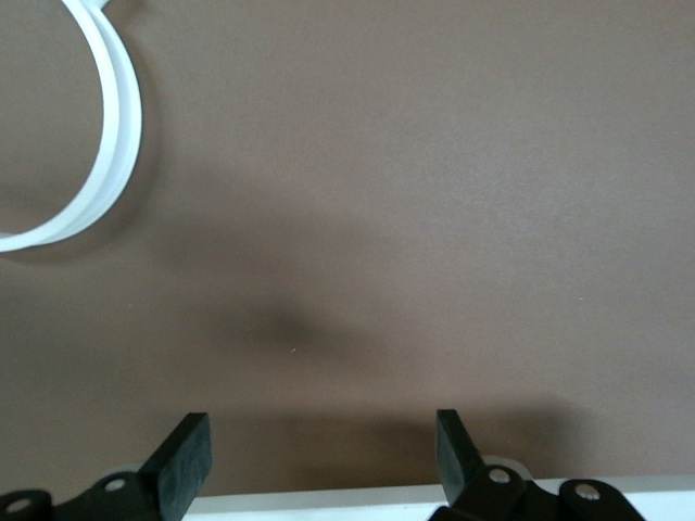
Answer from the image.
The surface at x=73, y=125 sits 9.2 inches from the camera.
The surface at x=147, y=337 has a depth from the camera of 10.0 inches.
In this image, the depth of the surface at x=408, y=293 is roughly 9.8 inches.
